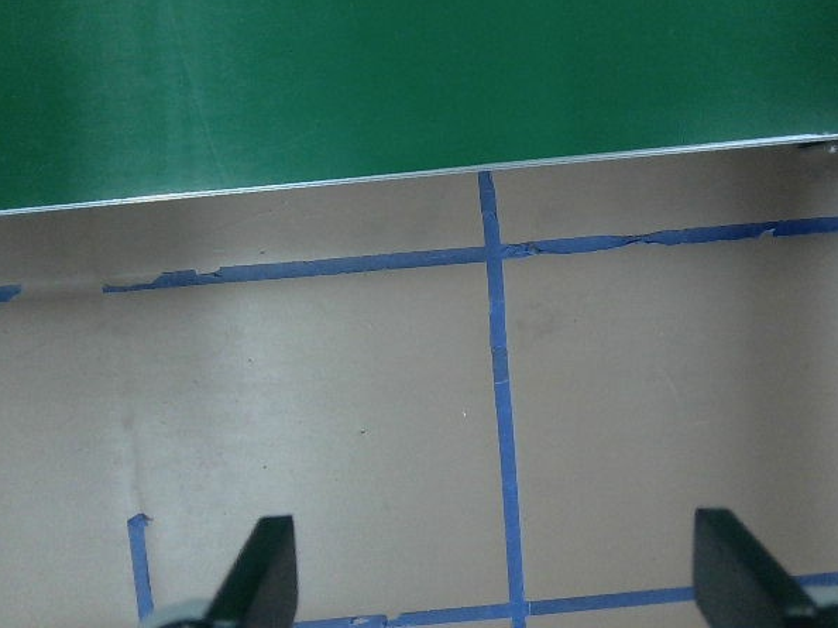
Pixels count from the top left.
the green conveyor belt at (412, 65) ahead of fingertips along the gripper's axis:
0.20 m
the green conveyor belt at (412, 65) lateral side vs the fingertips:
left
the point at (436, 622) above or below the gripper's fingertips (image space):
below
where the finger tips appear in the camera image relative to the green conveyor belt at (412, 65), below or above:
below
